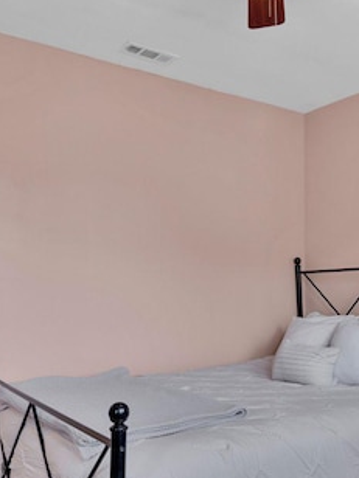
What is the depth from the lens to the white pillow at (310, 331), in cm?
308.8
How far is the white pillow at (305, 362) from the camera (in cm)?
282.4
